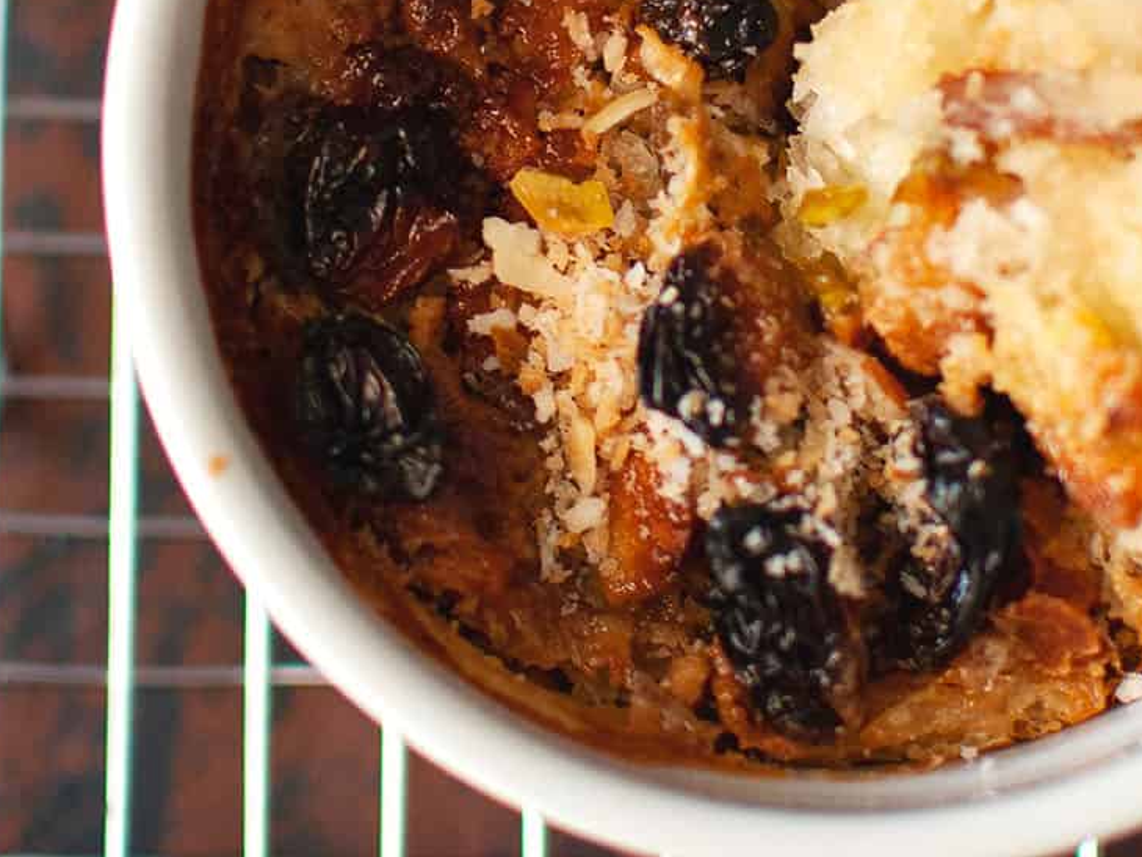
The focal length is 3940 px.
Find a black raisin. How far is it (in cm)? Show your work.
Pixel: (954, 531)
Endpoints: (918, 671), (995, 395)
Span in the image = √((995 - 918)² + (671 - 395)²) = 287 px
Actual span ≈ 1.8 cm
Depth = focal length · actual span / span in the image = 3940 · 1.8 / 287 = 24.7 cm
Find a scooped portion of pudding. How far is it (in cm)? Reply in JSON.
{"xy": [1059, 195], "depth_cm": 23.9}
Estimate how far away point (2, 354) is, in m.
0.303
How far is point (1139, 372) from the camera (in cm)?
23.5
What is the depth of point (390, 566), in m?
0.254
